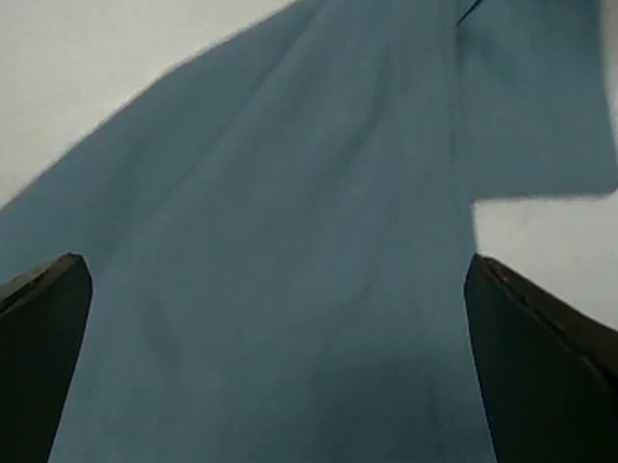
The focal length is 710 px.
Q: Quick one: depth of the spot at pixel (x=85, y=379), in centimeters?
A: 29.9 cm
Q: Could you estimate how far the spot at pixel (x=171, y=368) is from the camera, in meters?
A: 0.297 m
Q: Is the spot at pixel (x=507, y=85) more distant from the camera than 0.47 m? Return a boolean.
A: false
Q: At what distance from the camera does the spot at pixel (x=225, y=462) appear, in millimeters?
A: 294 mm
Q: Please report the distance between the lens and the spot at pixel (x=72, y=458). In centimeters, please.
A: 29.8 cm
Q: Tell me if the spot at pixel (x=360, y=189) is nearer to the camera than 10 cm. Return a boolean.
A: false
